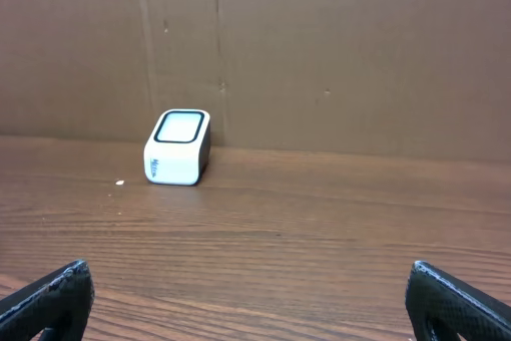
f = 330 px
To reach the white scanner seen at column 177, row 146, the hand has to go left.
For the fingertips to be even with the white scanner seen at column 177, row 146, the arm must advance 397 millimetres.
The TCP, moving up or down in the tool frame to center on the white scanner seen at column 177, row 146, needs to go 122 millimetres down.
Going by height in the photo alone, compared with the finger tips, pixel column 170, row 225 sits higher.
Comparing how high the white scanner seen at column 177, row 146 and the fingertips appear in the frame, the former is higher.
